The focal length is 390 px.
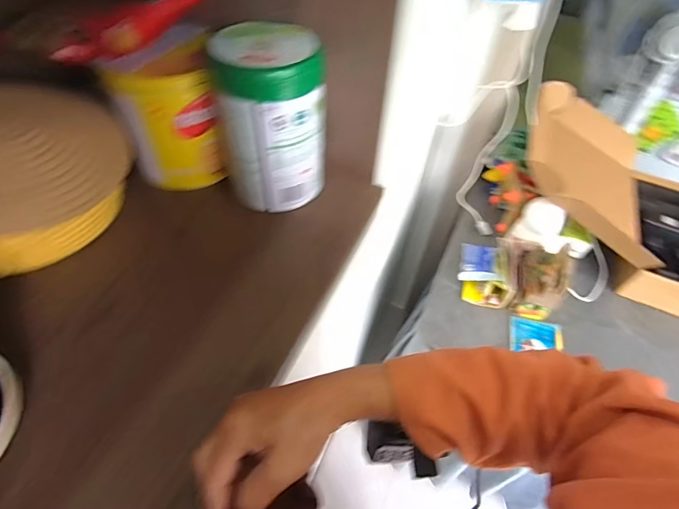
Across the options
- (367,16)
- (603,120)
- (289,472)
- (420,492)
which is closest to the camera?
(289,472)

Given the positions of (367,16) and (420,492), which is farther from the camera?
(420,492)

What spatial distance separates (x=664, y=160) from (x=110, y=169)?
2.33 metres

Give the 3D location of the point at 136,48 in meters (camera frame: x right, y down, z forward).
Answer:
(-0.222, -0.226, 0.430)

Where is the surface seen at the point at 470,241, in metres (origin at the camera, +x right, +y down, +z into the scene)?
(0.324, -0.033, 0.944)

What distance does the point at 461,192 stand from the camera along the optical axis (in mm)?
868

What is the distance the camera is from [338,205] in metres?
0.56

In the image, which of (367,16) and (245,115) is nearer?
(245,115)

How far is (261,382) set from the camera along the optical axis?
0.39m

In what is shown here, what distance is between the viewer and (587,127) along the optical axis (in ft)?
3.12

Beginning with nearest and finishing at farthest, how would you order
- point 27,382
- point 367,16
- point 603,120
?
point 27,382, point 367,16, point 603,120

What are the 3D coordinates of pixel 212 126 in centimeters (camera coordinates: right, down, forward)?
(-16.2, -16.4, 50.2)

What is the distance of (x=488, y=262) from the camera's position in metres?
0.84

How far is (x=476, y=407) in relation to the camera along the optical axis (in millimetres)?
267

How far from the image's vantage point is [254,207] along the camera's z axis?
54.0cm

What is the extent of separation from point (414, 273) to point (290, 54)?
42.59 inches

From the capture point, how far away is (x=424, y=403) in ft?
0.88

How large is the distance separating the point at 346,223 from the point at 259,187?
12.7 cm

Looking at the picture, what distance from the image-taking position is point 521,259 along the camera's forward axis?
2.716ft

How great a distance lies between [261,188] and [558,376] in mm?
388

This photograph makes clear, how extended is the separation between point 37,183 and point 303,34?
0.32 metres

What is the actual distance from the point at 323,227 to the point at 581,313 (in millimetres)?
635

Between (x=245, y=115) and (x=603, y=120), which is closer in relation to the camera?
(x=245, y=115)
